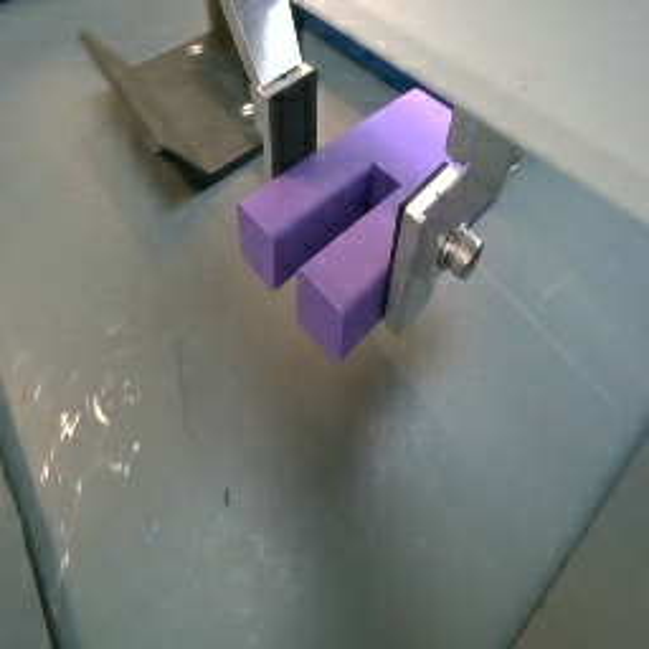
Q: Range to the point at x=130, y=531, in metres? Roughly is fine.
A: About 0.17 m.
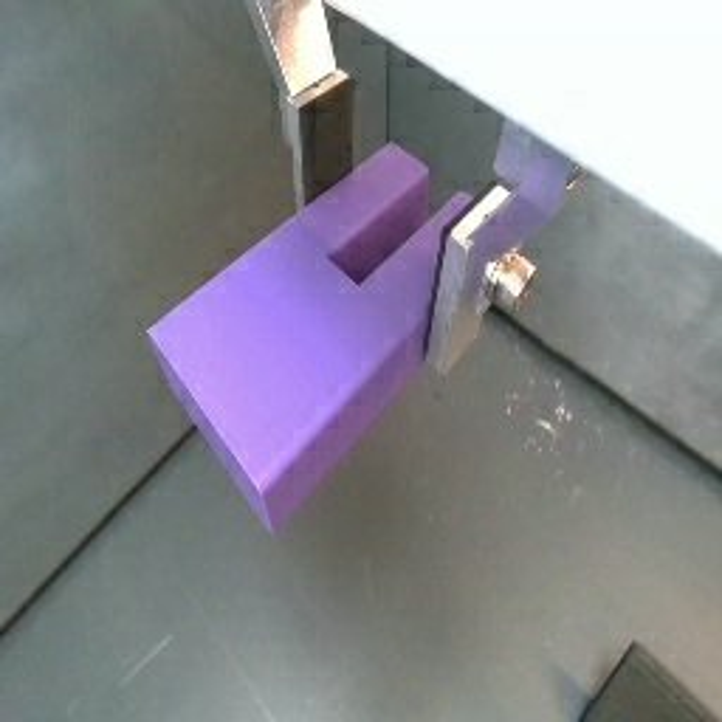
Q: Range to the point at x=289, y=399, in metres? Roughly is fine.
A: About 0.12 m.
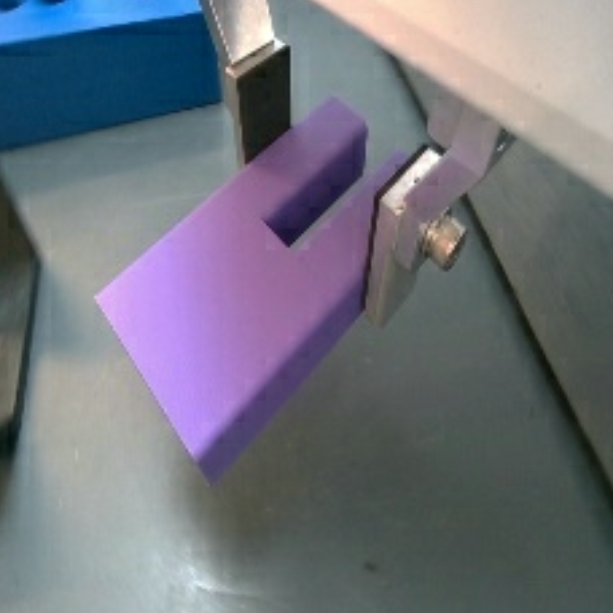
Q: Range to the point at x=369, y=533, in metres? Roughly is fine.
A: About 0.17 m.
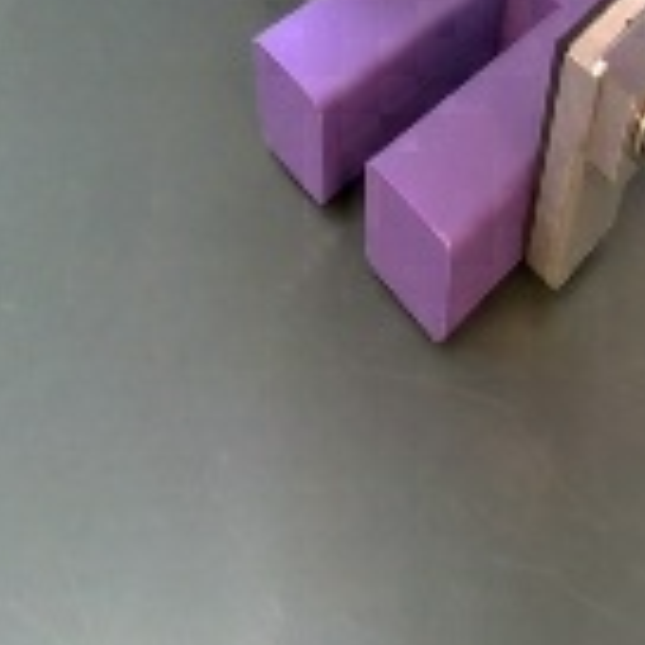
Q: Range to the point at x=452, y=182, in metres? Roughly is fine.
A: About 0.12 m.
